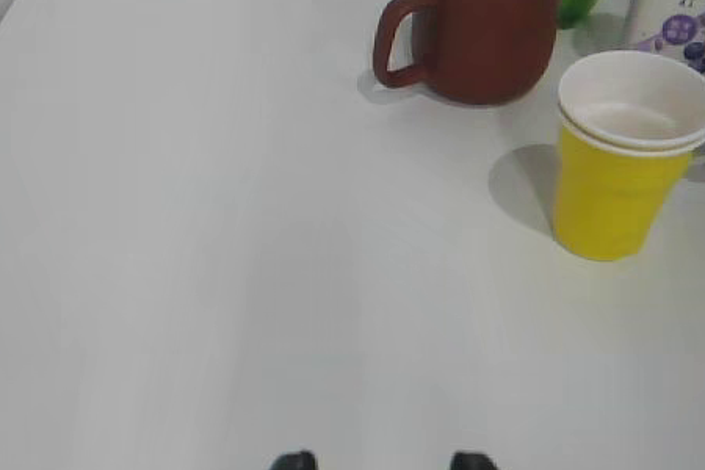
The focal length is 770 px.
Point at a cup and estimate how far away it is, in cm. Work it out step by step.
Location: (481, 7)
Opposite edges: (378, 28), (555, 28)
Size in pixels = 555 - 378 = 177 px
True size: about 10.8 cm
Depth = focal length * true size / size in pixels = 770 * 10.8 / 177 = 47.0 cm
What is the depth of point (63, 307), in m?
0.38
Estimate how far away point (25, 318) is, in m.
0.37
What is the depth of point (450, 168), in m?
0.44
